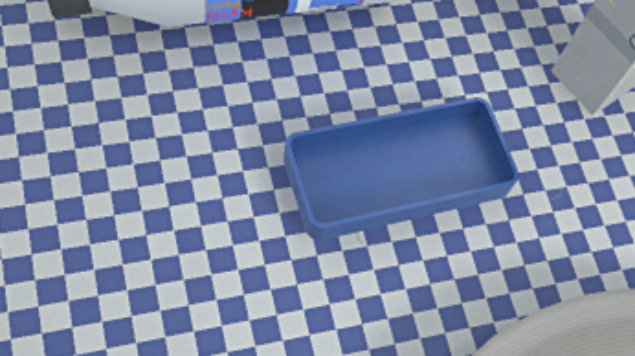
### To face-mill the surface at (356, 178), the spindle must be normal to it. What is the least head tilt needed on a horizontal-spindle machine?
90 deg.

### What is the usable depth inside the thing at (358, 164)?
0.4 in.

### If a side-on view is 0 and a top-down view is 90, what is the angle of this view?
61 deg.

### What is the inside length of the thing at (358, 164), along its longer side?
3.0 in.

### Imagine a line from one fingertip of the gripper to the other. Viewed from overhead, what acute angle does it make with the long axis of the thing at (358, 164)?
18 deg.

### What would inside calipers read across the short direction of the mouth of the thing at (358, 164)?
1.3 in.

